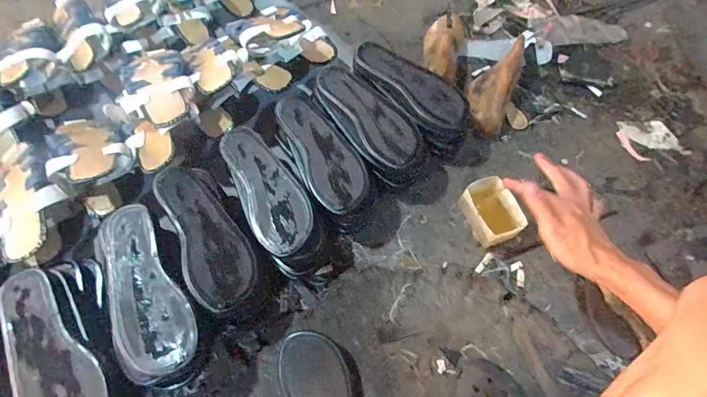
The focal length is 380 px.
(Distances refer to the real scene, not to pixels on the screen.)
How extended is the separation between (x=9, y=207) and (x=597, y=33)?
115.0cm

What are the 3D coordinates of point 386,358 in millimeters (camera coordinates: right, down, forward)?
(48, 232, 551)

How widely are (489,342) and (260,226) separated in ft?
1.23

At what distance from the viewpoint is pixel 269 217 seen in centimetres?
55.6

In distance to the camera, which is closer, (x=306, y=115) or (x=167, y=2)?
(x=306, y=115)

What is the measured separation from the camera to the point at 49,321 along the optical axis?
18.74 inches

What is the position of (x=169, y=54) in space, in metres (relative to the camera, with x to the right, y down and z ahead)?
(-0.326, -0.256, 0.676)

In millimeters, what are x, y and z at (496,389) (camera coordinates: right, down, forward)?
(187, 249, 497)

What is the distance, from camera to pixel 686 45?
0.81m

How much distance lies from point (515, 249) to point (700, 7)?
0.74 meters

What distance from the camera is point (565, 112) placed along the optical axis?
744 millimetres

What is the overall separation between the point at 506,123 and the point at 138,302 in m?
0.68

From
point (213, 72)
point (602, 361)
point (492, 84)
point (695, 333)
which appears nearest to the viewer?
point (695, 333)

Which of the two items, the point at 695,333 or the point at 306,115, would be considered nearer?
the point at 695,333

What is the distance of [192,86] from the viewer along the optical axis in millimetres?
625

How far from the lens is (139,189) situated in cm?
65.9

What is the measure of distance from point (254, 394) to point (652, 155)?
0.79 meters

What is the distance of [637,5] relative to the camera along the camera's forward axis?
87.5 centimetres

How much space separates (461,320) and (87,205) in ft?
2.01

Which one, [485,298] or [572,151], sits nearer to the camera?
[485,298]

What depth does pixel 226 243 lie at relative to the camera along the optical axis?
1.741ft

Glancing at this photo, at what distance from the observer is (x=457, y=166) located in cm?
70.0

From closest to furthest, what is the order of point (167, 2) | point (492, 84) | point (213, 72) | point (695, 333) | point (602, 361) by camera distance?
point (695, 333) → point (602, 361) → point (213, 72) → point (492, 84) → point (167, 2)
